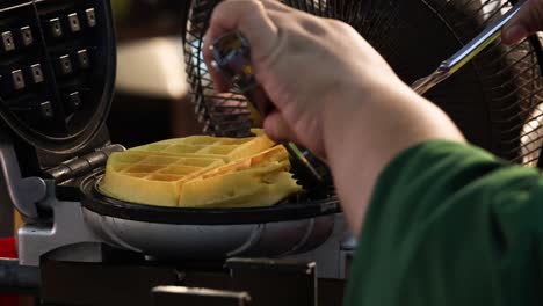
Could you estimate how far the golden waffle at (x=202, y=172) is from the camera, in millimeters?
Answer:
1279 millimeters
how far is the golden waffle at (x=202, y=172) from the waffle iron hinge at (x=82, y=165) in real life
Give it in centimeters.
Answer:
15.2 centimeters
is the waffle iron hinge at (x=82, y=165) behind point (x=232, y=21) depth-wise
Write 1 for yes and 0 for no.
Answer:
1
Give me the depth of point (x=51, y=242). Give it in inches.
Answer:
51.8 inches
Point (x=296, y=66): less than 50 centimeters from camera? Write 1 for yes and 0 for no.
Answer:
0
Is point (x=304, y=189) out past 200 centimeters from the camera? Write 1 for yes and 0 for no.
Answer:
0
